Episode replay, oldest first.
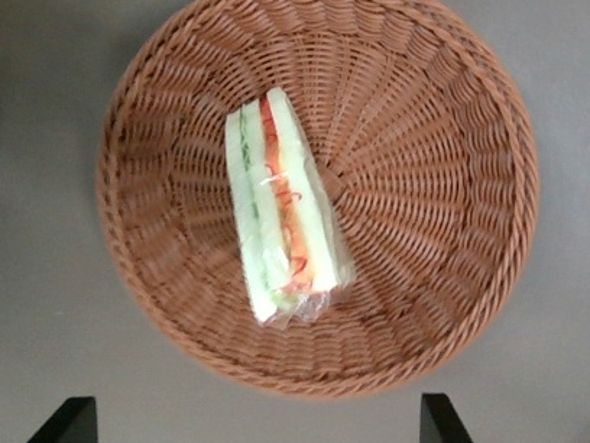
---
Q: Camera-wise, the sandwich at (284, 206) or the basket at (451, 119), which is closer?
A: sandwich
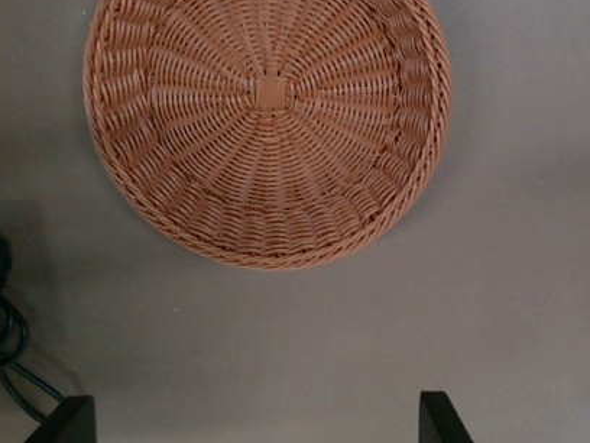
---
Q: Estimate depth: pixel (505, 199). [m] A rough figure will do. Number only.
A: 0.52
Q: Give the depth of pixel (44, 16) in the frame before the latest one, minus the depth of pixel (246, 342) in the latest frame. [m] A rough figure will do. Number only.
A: -0.18
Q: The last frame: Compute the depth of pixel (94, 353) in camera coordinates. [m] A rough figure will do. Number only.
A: 0.60
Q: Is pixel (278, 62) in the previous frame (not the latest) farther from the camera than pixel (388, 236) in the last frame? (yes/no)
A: No
